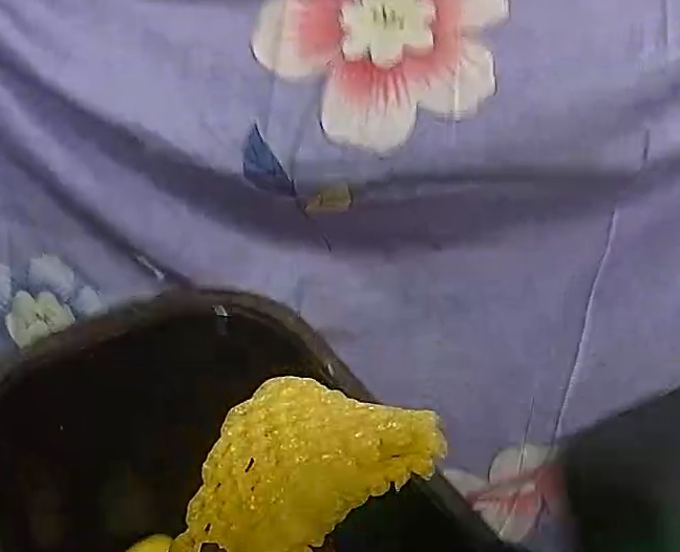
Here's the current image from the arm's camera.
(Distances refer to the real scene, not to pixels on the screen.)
Point 132,97 and point 546,78 are 0.27 m apart.
Point 367,230 and the black bin at pixel 14,427 are 0.28 m apart.
Point 264,114 and point 679,8 are 0.28 m apart.
